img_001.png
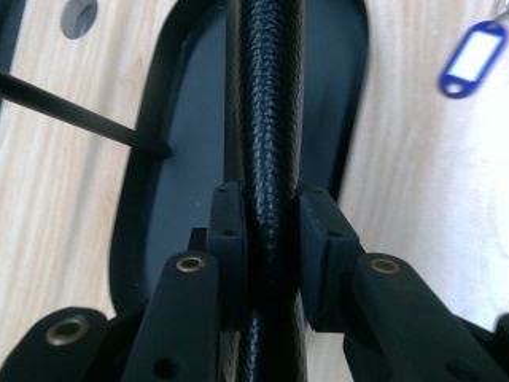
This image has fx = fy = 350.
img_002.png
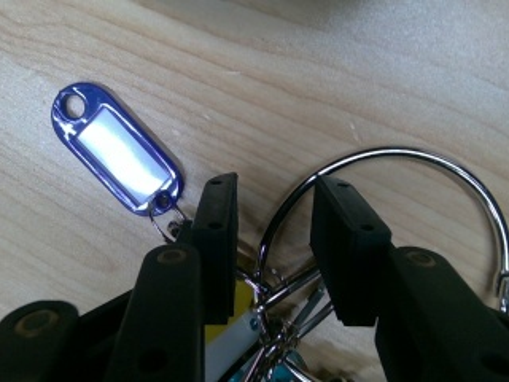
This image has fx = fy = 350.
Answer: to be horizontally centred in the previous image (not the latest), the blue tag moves left.
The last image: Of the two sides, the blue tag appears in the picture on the left.
